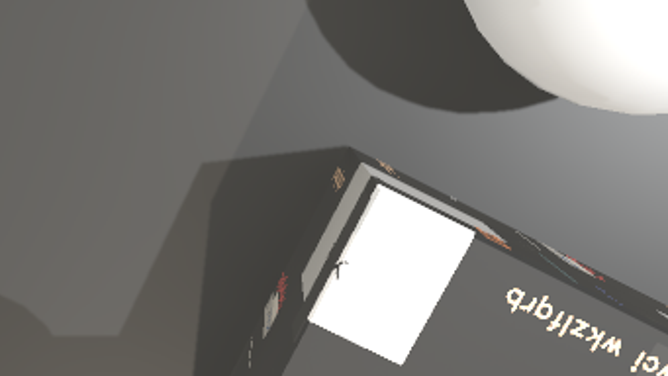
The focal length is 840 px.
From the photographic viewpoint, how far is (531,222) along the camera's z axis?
187 mm

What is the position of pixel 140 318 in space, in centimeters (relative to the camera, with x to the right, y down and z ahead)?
(-4.3, 2.9, 18.5)

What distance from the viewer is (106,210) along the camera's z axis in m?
0.18

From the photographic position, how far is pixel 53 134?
17.8 cm

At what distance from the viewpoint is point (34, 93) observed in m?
0.18

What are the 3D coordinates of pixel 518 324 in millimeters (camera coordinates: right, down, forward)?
(29, 21, 134)

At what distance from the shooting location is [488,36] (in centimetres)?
14.7

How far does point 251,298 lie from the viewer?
18.6 cm

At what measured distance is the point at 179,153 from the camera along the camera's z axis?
0.591 ft

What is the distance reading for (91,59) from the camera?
17.6 centimetres

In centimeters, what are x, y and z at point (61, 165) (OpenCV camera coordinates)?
(-5.9, -0.5, 17.9)

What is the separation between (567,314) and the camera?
13.4 centimetres
